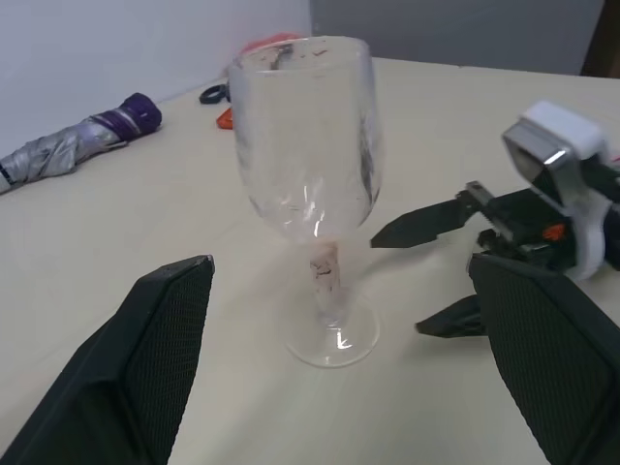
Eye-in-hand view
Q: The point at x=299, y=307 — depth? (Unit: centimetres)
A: 27.4 cm.
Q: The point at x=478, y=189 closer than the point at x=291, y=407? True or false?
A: False.
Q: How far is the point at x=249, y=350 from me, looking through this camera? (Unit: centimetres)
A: 24.9 cm.
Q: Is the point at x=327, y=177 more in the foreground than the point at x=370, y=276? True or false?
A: True.
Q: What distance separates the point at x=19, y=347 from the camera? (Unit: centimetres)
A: 26.7 cm.
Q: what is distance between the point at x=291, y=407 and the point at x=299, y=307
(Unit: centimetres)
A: 7.4 cm.
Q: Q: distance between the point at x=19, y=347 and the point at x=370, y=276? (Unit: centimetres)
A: 25.7 cm.
